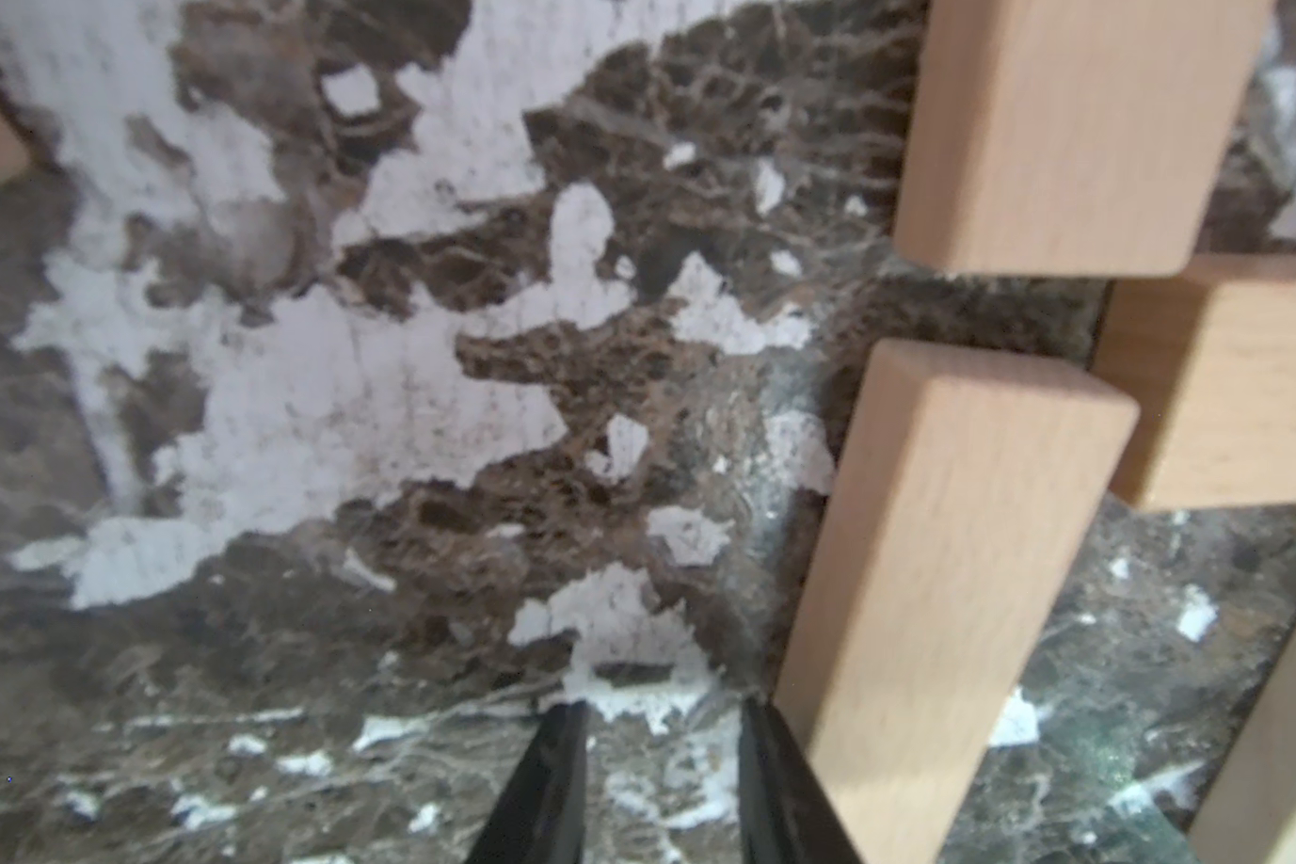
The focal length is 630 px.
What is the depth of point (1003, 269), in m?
0.068
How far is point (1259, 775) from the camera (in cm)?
12.3
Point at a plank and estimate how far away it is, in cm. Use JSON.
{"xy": [983, 437], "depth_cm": 7.5}
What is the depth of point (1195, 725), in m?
0.125
